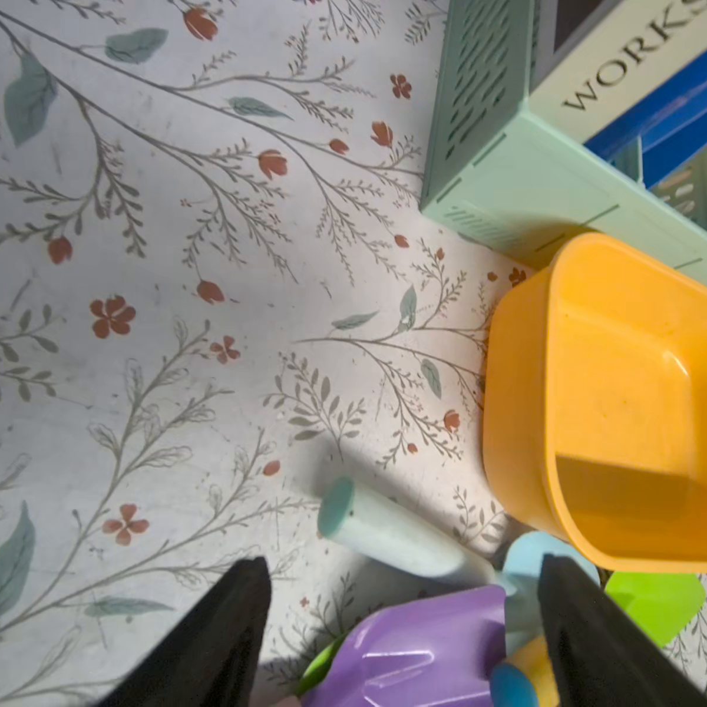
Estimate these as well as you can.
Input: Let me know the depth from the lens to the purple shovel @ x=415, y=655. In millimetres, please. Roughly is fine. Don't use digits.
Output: One hundred eighty millimetres.
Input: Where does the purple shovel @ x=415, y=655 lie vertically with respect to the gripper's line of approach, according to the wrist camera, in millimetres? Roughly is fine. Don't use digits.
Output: Down by one hundred nine millimetres.
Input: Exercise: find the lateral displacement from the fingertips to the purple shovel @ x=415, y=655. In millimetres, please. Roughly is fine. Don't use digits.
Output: Right by eight millimetres.
